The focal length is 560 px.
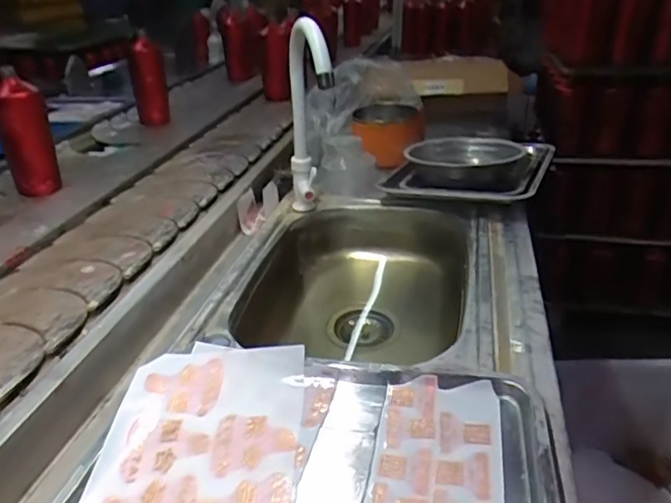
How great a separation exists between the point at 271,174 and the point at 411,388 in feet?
1.931

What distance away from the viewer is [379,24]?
2.430 m

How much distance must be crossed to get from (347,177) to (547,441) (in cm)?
64.1

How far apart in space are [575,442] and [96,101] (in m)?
1.573

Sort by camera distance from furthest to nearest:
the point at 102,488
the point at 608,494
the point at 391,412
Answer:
the point at 608,494
the point at 391,412
the point at 102,488

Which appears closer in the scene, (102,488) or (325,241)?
(102,488)

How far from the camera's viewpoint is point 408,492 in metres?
0.454

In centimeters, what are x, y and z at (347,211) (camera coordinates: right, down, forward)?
(2.2, -7.2, 100.2)

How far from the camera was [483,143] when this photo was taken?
3.629 feet

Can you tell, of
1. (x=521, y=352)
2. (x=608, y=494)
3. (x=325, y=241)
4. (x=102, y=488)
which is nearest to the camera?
(x=102, y=488)

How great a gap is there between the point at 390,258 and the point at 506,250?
0.186 m

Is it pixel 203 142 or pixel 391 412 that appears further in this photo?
pixel 203 142

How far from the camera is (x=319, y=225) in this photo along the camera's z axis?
1022 millimetres

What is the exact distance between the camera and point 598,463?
1.282m

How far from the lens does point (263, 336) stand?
118.2cm

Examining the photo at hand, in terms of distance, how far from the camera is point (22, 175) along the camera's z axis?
996 millimetres

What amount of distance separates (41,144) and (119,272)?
402 millimetres

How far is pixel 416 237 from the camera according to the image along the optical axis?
0.991 metres

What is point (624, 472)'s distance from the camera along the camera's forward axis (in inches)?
50.70

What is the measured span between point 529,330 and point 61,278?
1.978 ft

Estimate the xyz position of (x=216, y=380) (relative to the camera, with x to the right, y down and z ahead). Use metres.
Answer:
(-0.122, 0.132, 0.569)

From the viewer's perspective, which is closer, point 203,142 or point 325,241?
point 325,241

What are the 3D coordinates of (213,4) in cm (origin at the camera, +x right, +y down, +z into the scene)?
(-48.1, -97.8, 220.6)
